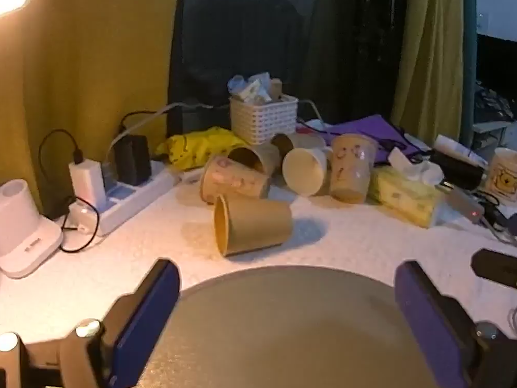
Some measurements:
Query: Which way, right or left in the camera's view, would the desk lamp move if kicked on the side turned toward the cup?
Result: Left
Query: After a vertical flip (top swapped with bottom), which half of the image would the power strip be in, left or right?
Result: Left
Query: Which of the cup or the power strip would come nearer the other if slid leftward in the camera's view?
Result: The cup
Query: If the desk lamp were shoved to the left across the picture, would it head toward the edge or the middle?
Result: The edge
